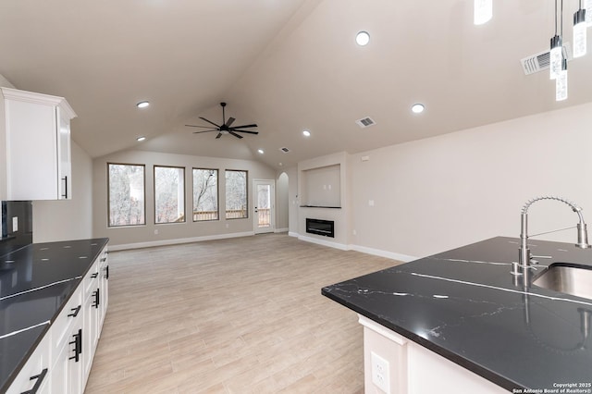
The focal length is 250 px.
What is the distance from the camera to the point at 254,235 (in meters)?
8.79

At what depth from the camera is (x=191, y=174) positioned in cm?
769

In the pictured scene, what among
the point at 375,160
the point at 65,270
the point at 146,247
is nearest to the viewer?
the point at 65,270

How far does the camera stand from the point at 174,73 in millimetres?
3104

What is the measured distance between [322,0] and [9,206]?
375 cm

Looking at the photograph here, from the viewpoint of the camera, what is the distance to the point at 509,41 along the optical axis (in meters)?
2.70

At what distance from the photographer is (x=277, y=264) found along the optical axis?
502cm

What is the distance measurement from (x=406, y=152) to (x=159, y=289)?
16.8ft

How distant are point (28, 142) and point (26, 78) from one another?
2.08 feet

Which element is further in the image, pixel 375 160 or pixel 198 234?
pixel 198 234

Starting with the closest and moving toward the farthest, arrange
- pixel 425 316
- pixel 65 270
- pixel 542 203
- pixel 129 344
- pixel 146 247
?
1. pixel 425 316
2. pixel 65 270
3. pixel 129 344
4. pixel 542 203
5. pixel 146 247

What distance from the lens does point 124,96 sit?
10.5 ft

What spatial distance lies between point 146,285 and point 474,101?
226 inches

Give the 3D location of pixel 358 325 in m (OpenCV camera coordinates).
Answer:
(0.67, 1.37, 2.63)

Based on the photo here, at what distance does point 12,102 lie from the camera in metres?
2.00

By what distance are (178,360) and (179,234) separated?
588 cm

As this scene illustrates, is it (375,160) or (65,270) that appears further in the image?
(375,160)

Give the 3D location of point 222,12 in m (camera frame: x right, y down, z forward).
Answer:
(-0.70, -1.76, 2.34)

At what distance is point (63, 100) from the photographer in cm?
221

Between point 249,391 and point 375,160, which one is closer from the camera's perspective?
point 249,391

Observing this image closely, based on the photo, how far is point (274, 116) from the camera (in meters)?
5.84

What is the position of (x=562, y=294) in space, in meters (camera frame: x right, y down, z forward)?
(1.11, 0.41, 1.02)

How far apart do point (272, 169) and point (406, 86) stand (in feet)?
21.0
